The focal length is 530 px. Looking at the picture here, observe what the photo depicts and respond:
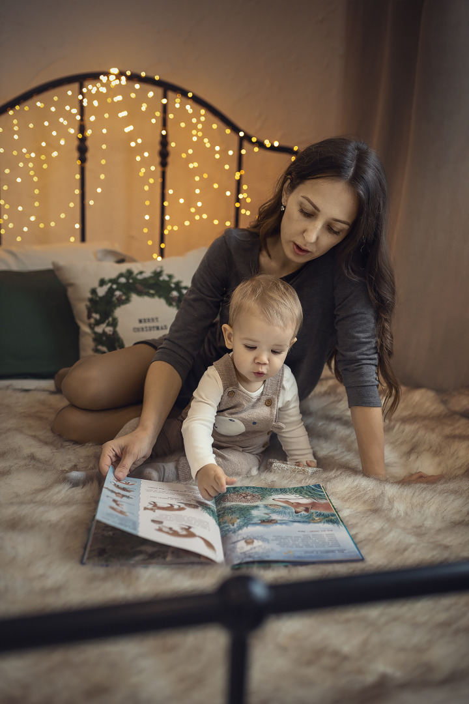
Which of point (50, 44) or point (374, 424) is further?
point (50, 44)

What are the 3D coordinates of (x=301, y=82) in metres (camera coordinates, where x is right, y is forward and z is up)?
(0.26, 2.07, 1.05)

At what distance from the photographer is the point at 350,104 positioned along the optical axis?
194 cm

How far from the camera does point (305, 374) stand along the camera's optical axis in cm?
129

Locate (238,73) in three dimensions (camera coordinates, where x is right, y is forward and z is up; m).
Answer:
(0.02, 2.02, 1.05)

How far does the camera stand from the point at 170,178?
206cm

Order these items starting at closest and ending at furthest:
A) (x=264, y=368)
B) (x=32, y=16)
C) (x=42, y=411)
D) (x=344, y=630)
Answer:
(x=344, y=630), (x=264, y=368), (x=42, y=411), (x=32, y=16)

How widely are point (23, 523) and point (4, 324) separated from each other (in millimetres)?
822

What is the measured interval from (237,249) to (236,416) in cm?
41

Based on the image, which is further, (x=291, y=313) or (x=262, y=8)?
(x=262, y=8)

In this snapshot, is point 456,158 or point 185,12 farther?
point 185,12

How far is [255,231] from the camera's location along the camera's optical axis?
1.29m

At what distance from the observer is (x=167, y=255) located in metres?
2.15

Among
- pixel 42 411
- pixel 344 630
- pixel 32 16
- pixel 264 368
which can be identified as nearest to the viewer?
pixel 344 630

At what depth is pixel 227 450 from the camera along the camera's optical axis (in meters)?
1.11

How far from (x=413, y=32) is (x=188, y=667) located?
1.82 meters

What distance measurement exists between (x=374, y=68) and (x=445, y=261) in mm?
794

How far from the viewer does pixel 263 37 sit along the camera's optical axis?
2006mm

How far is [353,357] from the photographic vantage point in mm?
1137

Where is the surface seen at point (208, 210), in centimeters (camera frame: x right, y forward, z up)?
(-10, 212, 56)

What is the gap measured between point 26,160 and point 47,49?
0.37 metres

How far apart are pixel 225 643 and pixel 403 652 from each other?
0.21 m

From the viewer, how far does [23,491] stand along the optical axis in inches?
36.5
